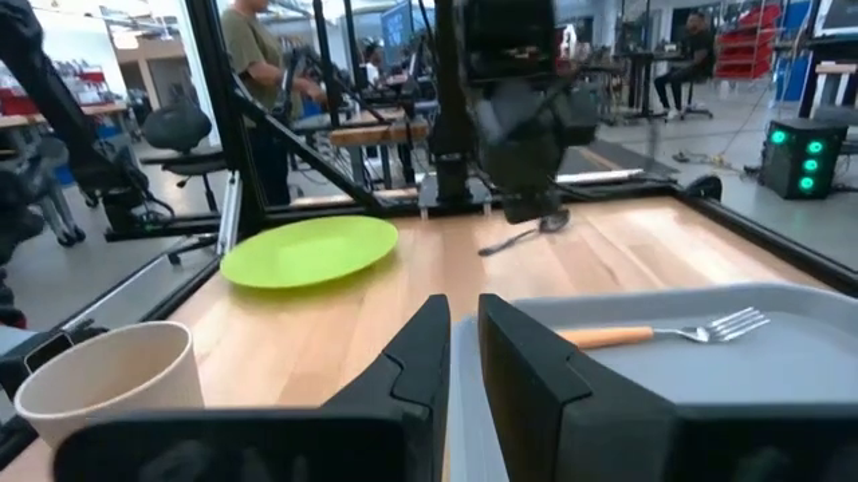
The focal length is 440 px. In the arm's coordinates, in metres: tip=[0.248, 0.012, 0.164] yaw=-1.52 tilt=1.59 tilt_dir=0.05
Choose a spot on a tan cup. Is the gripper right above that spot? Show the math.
Tan cup: at (126, 372)
Going straight down, the gripper lands: below the picture
Error right in the picture ≈ -0.207 m
Error up in the picture ≈ 0.125 m
Picture right, in the arm's axes = (cos(yaw), sin(yaw)) = (cos(-1.52), sin(-1.52)) = (0.051, -0.999)
Picture up, in the arm's axes = (-sin(yaw), cos(yaw)) = (0.999, 0.051)
Move = error right × picture right + error up × picture up = -0.207 × (0.051, -0.999) + 0.125 × (0.999, 0.051) = (0.114, 0.213) m
Target = tip + move = (0.248, 0.012) + (0.114, 0.213) = (0.362, 0.225) m
Length of the move = √(0.114² + 0.213²) = 0.242 m
Lined up (within 0.02 m)? 0.242 ≥ 0.02, so no
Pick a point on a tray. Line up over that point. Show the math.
Tray: at (806, 343)
Going straight down, the gripper lands: below the picture
Error right in the picture ≈ 0.284 m
Error up in the picture ≈ 0.208 m
Picture right, in the arm's axes = (cos(yaw), sin(yaw)) = (cos(-1.52), sin(-1.52)) = (0.051, -0.999)
Picture up, in the arm's axes = (-sin(yaw), cos(yaw)) = (0.999, 0.051)
Move = error right × picture right + error up × picture up = 0.284 × (0.051, -0.999) + 0.208 × (0.999, 0.051) = (0.222, -0.273) m
Target = tip + move = (0.248, 0.012) + (0.222, -0.273) = (0.470, -0.261) m
Length of the move = √(0.222² + (-0.273)²) = 0.352 m
Lined up already (within 0.02 m)? 0.352 ≥ 0.02, so no
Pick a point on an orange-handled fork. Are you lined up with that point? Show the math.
Orange-handled fork: at (746, 320)
Going straight down, the gripper lands: below the picture
Error right in the picture ≈ 0.260 m
Error up in the picture ≈ 0.244 m
Picture right, in the arm's axes = (cos(yaw), sin(yaw)) = (cos(-1.52), sin(-1.52)) = (0.051, -0.999)
Picture up, in the arm's axes = (-sin(yaw), cos(yaw)) = (0.999, 0.051)
Move = error right × picture right + error up × picture up = 0.260 × (0.051, -0.999) + 0.244 × (0.999, 0.051) = (0.257, -0.247) m
Target = tip + move = (0.248, 0.012) + (0.257, -0.247) = (0.505, -0.235) m
Length of the move = √(0.257² + (-0.247)²) = 0.356 m
Lined up (within 0.02 m)? 0.356 ≥ 0.02, so no
